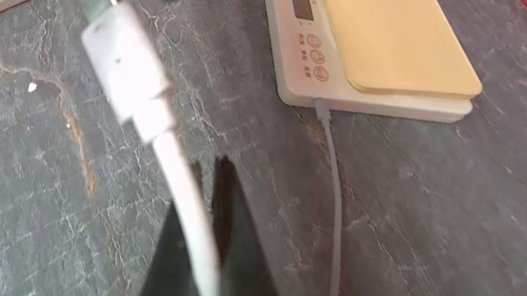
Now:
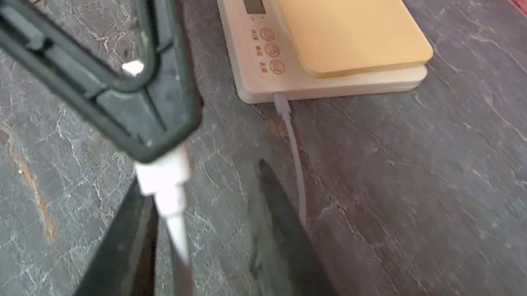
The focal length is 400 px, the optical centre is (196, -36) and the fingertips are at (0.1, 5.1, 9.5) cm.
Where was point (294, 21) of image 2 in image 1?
[341, 31]
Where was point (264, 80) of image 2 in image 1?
[306, 84]
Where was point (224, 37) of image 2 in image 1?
[269, 36]
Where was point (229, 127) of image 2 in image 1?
[267, 124]
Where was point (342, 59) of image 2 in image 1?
[387, 77]
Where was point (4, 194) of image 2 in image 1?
[52, 144]
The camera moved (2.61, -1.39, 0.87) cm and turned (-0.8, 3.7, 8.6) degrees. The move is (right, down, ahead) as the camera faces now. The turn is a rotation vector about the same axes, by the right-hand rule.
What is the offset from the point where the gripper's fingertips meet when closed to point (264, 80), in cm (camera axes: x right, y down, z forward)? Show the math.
In image 1: (306, 84)
Lens distortion: small
Without the rotation = (306, 84) rotated by (0.8, -3.7, -8.6) degrees = (294, 61)
Disparity in x = 294 − 264 = 30 px
Pixels from centre = 294 − 196 = 98 px
Depth = (focal length × move right − pixels from centre × move ahead) / disparity = (400 × 2.61 − 98 × 0.87) / 30 = (1044 − 85.26) / 30 = 958.74 / 30 = 32.0 cm
Right of the camera ≈ 5.4 cm
Down from the camera ≈ 8.7 cm
From the fingertips = (right, down, depth) − fingertips = (5.4, 8.7, 32.0) − (0.1, 5.1, 9.5) = (5.3, 3.6, 22.5) cm
Between the fingers? no
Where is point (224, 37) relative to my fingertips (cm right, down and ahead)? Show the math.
In image 1: (269, 36)
Lens distortion: small
Without the rotation = (269, 36) rotated by (0.8, -3.7, -8.6) degrees = (252, 20)
Disparity in x = 252 − 224 = 28 px
Pixels from centre = 252 − 196 = 56 px
Depth = (focal length × move right − pixels from centre × move ahead) / disparity = (400 × 2.61 − 56 × 0.87) / 28 = (1044 − 48.72) / 28 = 995.28 / 28 = 35.5 cm
Right of the camera ≈ 2.4 cm
Down from the camera ≈ 6.0 cm
From the fingertips = (right, down, depth) − fingertips = (2.4, 6.0, 35.5) − (0.1, 5.1, 9.5) = (2.3, 0.9, 26.0) cm
Between the fingers? no
